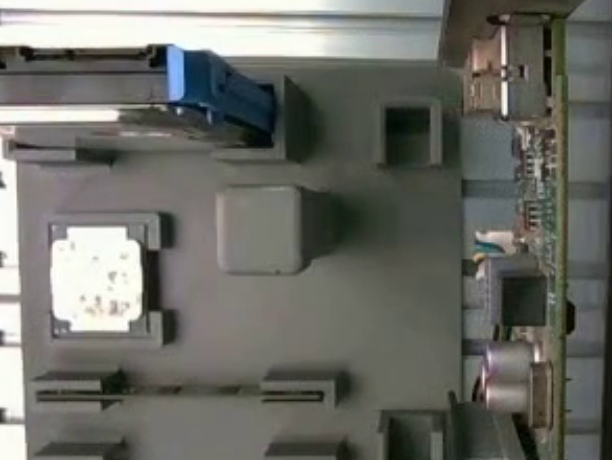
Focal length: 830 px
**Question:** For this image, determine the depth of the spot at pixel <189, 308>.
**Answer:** Somewhere near 422 millimeters.

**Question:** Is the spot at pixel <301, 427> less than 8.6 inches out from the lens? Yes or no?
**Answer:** no

